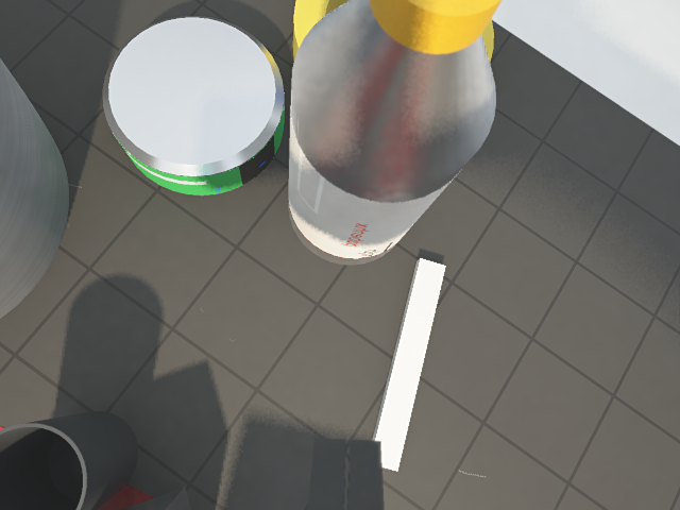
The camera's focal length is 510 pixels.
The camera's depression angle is 76 degrees.
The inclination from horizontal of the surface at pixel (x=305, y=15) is 0 degrees.
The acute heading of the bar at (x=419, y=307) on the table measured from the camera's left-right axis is 74 degrees.
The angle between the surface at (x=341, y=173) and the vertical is 0 degrees.
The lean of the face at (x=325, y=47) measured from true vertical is 30 degrees.
